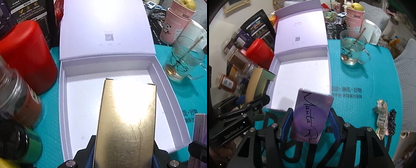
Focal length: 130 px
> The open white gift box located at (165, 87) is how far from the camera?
I'd say 25.8 centimeters.
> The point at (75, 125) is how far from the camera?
I'd say 24.0 centimeters.
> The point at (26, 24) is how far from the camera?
I'd say 19.6 centimeters.
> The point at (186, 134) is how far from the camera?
I'd say 18.6 centimeters.
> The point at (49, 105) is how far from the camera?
I'd say 26.8 centimeters.
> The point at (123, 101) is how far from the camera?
I'd say 9.8 centimeters.
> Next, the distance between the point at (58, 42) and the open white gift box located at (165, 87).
Around 32.1 centimeters, point to point.
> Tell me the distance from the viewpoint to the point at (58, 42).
About 36.4 centimeters.
